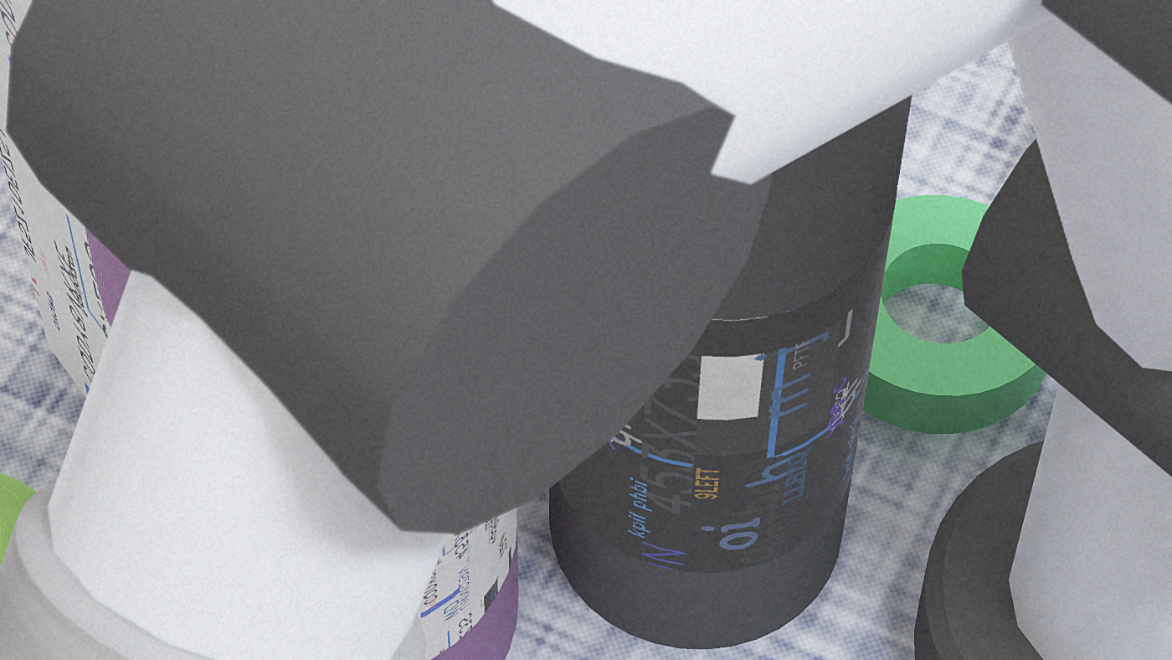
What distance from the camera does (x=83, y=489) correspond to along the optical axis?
1.454 feet

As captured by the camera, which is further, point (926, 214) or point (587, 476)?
point (926, 214)

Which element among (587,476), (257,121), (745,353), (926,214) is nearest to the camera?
(257,121)

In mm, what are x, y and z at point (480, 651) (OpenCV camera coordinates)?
(-26, 78, 751)

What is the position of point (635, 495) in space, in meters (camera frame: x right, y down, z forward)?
(0.012, 0.039, 0.723)

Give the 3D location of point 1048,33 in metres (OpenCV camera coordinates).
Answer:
(0.070, -0.045, 0.467)

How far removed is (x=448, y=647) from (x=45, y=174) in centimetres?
31.2

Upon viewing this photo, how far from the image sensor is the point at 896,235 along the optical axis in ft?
2.712

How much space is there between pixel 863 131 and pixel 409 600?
0.208 m

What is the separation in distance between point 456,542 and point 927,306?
0.193m

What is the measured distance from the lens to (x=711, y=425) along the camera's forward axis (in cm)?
69.0

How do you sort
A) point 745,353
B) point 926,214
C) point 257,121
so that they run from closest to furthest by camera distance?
point 257,121
point 745,353
point 926,214

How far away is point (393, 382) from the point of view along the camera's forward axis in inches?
15.58

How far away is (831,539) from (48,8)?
384mm

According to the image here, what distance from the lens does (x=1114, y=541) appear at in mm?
681

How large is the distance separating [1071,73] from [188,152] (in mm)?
145

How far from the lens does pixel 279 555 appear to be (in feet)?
1.416

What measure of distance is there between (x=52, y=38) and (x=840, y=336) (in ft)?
0.946

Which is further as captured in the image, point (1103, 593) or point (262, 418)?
point (1103, 593)

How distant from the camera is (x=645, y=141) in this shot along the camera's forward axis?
400 millimetres

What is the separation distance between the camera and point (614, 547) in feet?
2.460

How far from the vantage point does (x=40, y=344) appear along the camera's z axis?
0.828 metres

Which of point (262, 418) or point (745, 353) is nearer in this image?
point (262, 418)
